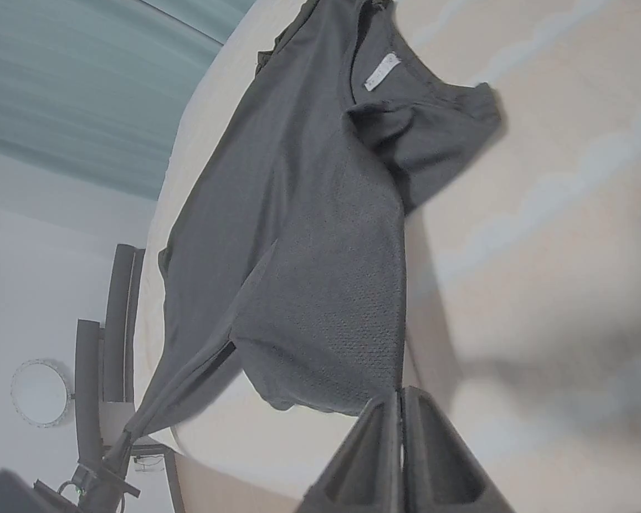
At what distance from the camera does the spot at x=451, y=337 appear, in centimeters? Its depth is about 11.1 cm.
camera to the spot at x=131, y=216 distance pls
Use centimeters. 236.7 cm, roughly.
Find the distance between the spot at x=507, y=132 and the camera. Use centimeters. 10.4 cm.
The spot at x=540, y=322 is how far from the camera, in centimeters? Roughly 8.3 cm.
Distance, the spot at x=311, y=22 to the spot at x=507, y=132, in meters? About 0.325 m, straight-line.
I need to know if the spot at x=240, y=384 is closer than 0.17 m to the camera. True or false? false
